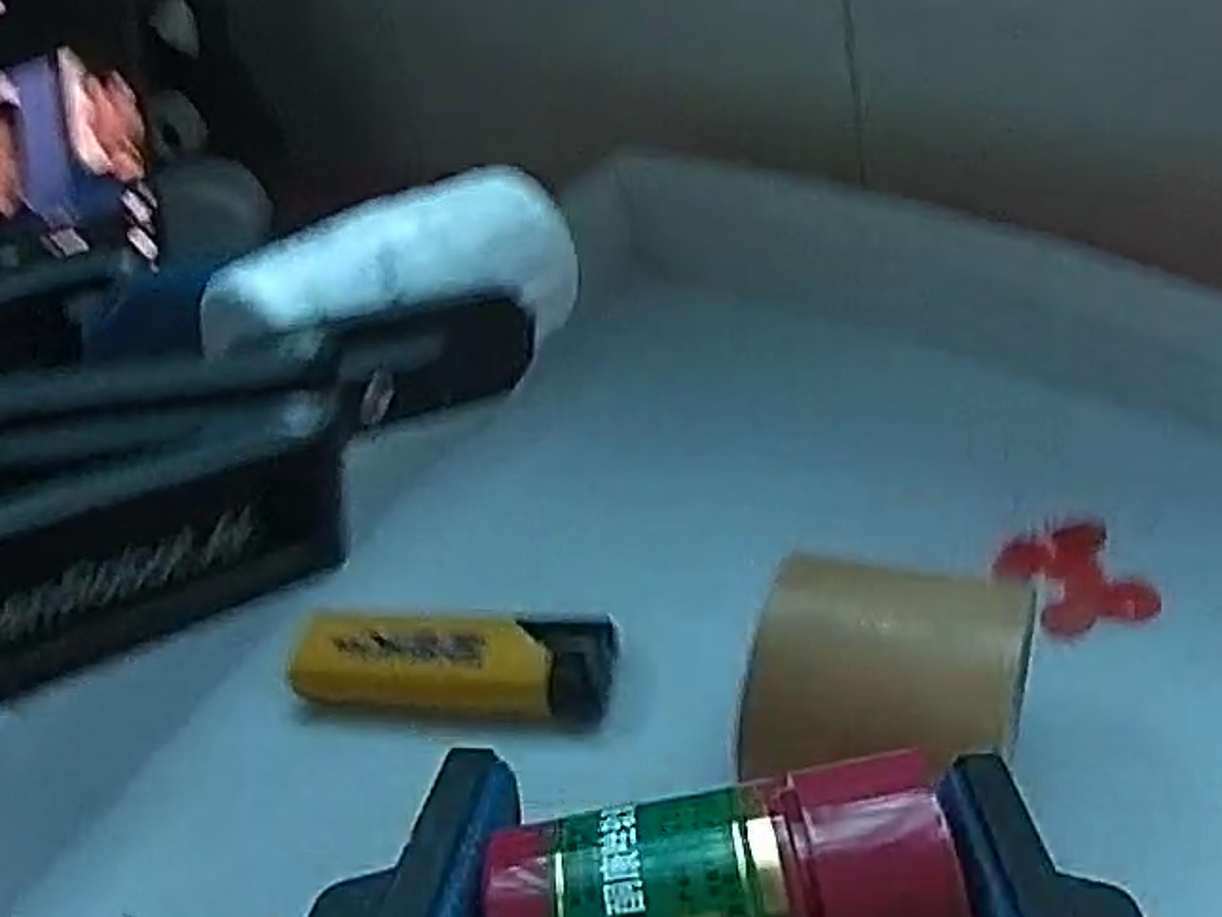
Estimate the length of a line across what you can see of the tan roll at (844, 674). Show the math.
Real size ~ 4.9 cm
Endpoints: (749, 663), (1022, 696)
Size in the image = sqrt((1022 - 749)**2 + (696 - 663)**2) = 275 px
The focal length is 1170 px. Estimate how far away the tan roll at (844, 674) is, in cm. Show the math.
Distance from the camera = focal length * real size / size in the image = 1170 * 4.9 / 275 = 20.8 cm
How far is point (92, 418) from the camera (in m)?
0.119
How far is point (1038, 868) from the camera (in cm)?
9.1
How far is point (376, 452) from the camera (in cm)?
31.0
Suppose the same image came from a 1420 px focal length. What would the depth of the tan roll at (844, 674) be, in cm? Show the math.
Distance from the camera = focal length * real size / size in the image = 1420 * 4.9 / 275 = 25.3 cm
